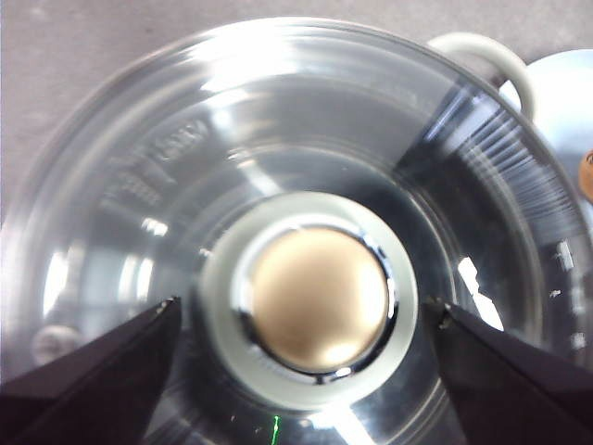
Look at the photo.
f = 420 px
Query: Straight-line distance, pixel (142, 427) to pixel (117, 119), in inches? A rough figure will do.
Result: 5 in
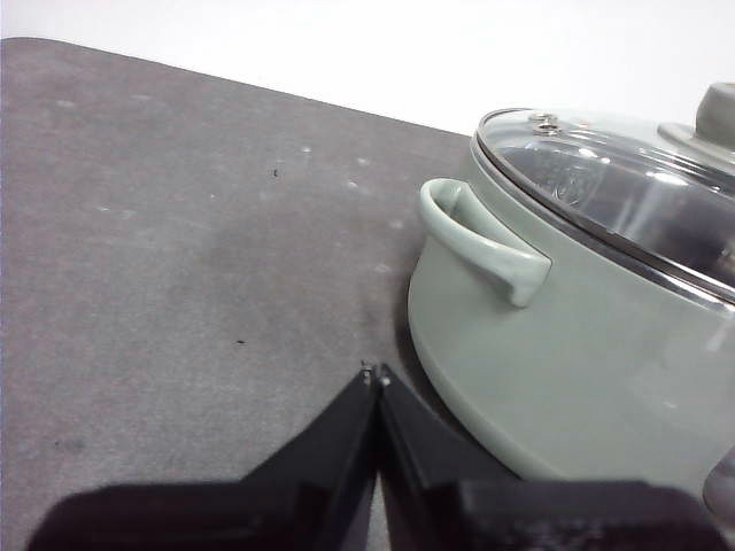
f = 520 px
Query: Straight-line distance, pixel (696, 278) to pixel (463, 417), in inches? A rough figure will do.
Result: 5 in
